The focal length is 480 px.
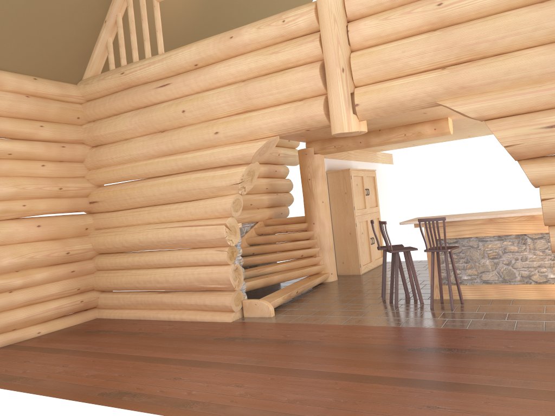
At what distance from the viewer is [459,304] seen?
7.09m

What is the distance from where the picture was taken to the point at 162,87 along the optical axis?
26.3 ft

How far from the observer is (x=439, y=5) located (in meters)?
5.81

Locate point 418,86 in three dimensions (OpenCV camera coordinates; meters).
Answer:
(1.73, -1.50, 5.91)

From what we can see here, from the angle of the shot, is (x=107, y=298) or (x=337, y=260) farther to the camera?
(x=337, y=260)

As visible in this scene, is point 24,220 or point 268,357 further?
point 24,220

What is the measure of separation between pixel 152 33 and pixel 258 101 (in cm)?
392

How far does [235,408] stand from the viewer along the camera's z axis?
417 cm

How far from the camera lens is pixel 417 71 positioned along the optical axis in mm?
6042

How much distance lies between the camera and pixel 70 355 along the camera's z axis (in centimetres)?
651

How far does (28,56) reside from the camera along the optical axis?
804cm

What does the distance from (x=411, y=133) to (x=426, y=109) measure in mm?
1440

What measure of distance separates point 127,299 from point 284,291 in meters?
2.83

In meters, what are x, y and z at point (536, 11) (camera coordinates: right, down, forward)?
(2.84, -2.16, 5.26)

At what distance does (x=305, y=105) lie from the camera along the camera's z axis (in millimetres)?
6705

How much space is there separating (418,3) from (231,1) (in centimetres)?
600

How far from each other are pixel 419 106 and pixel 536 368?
325 cm

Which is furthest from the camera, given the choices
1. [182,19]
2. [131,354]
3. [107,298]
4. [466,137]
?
[466,137]

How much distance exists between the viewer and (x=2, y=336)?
7485mm

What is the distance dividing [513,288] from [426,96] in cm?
323

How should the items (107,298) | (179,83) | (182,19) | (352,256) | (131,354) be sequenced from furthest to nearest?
1. (352,256)
2. (182,19)
3. (107,298)
4. (179,83)
5. (131,354)

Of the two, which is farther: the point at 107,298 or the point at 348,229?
the point at 348,229

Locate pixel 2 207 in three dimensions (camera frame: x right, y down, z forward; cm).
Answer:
(-436, -1, 762)
